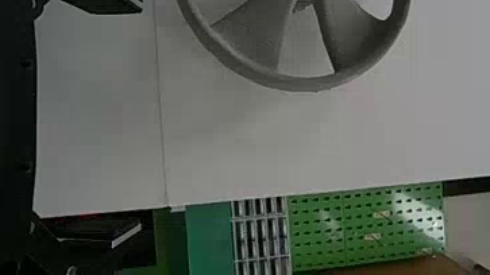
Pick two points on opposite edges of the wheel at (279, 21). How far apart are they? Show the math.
Actual size: about 25.3 cm
Endpoints: (188, 21), (404, 21)
Size in the image = 404 - 188 = 216 px
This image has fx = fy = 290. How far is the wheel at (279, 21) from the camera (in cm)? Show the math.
Distance = focal length * actual size / size in the image = 290 * 25.3 / 216 = 34.0 cm
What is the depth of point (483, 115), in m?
0.462
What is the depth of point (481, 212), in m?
1.516
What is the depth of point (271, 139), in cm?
42.9
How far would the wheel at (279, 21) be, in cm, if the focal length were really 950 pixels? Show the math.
Distance = focal length * actual size / size in the image = 950 * 25.3 / 216 = 111.3 cm
